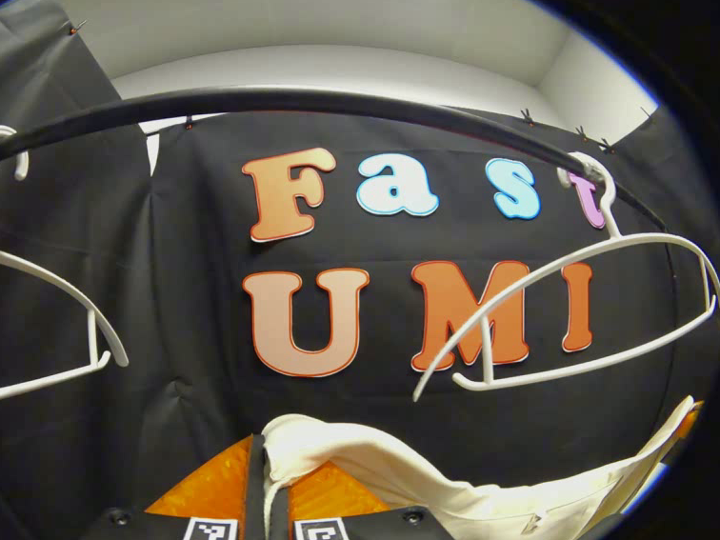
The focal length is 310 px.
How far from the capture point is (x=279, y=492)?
78mm

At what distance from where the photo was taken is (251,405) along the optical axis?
2.270ft

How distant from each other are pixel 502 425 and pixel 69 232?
1.18 meters

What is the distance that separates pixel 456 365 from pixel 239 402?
1.927ft

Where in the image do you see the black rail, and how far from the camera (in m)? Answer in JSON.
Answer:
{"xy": [278, 102], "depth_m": 0.130}

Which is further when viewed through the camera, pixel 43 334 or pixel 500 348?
pixel 500 348

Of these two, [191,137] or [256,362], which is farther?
[191,137]

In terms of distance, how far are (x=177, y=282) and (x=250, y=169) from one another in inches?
17.06

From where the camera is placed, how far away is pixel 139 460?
434mm

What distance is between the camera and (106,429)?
374 mm

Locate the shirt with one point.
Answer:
(421, 483)

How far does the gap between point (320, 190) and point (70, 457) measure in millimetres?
913

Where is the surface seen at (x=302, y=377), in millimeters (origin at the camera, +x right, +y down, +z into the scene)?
(-133, 304, 706)

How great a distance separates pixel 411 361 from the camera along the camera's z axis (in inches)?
27.96

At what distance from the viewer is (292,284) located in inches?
29.10

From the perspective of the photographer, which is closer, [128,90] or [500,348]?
[500,348]

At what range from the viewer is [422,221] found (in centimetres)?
78.7

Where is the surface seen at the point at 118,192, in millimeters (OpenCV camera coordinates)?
(-600, -254, 586)

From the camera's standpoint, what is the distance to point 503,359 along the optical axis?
0.71 meters
